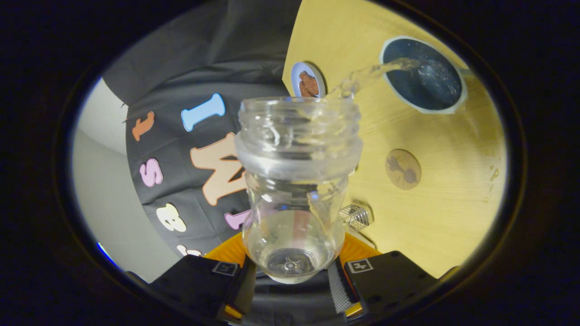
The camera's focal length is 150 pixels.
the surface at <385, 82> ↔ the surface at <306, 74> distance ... 298 mm
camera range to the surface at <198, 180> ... 707 mm
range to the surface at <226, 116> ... 702 mm
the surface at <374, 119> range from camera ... 288 mm
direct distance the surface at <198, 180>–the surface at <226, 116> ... 437 mm
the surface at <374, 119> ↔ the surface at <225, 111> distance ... 728 mm
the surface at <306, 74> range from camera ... 398 mm
